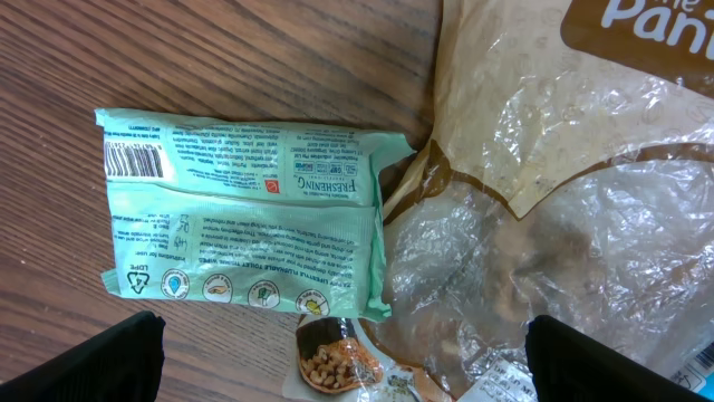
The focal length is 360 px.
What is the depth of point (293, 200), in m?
0.128
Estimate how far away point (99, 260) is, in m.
0.176
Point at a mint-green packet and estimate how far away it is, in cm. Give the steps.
Position in the image: (247, 199)
Edge pixels: (238, 303), (255, 123)
Size in pixels = sqrt((255 - 238)^2 + (303 - 123)^2) = 181 px
Actual size: about 6.8 cm
Distance from the camera = focal length * actual size / size in pixels = 360 * 6.8 / 181 = 13.5 cm
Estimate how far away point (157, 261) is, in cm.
14.2
